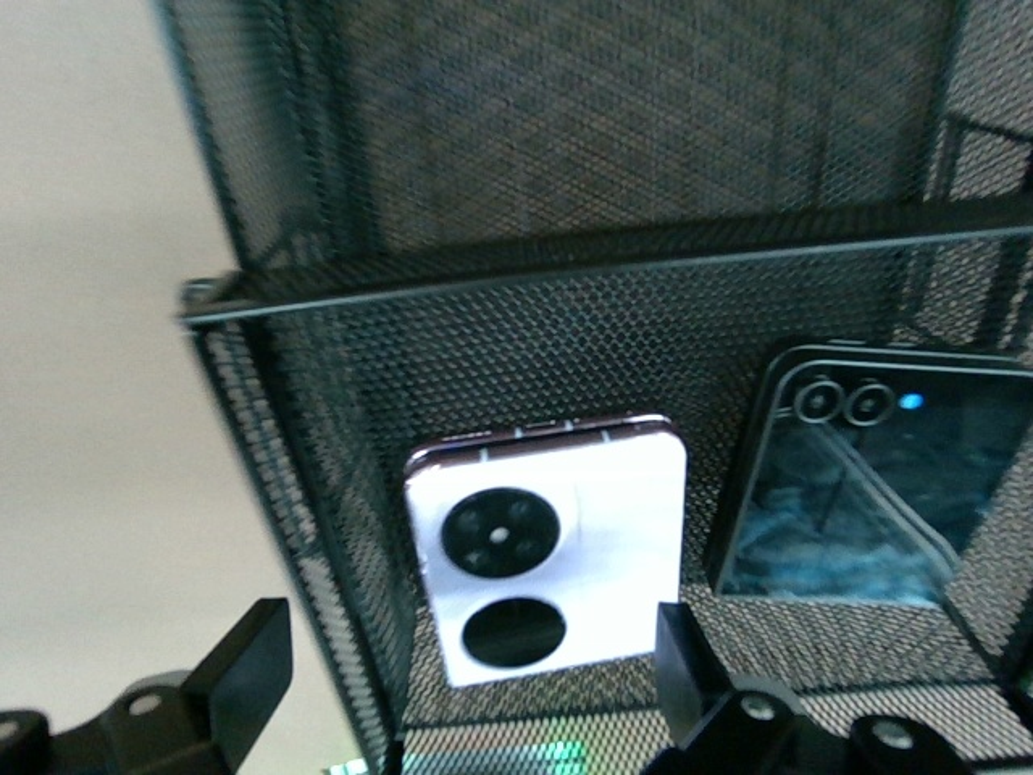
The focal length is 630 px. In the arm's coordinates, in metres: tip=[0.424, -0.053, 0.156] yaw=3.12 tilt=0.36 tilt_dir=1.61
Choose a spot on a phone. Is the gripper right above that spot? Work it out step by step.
Phone: at (546, 523)
Spot straight below the gripper: (480, 577)
Gap right in the image ≈ 0.019 m
Gap up in the image ≈ 0.016 m
Image right, in the arm's axes = (cos(yaw), sin(yaw)) = (cos(3.12), sin(3.12)) = (-1.000, 0.022)
Image up, in the arm's axes = (-sin(yaw), cos(yaw)) = (-0.022, -1.000)
Move = gap right × image right + gap up × image up = 0.019 × (-1.000, 0.022) + 0.016 × (-0.022, -1.000) = (-0.019, -0.016) m
Goal = tip + move = (0.424, -0.053) + (-0.019, -0.016) = (0.405, -0.069) m
Distance to move = √((-0.019)² + (-0.016)²) = 0.025 m
Lined up (within 0.02 m)? 0.025 ≥ 0.02, so no
